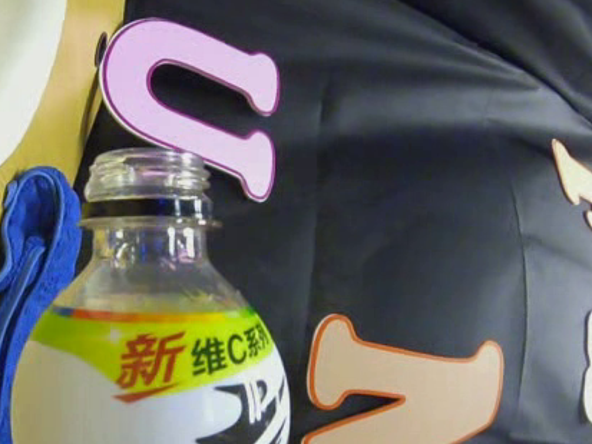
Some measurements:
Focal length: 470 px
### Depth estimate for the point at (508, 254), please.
75.3 centimeters

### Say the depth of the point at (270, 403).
7.8 centimeters

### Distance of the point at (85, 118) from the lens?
58.1 centimeters

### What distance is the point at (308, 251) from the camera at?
63.3 centimeters

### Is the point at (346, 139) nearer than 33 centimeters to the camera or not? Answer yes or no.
no

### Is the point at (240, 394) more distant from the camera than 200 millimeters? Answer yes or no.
no

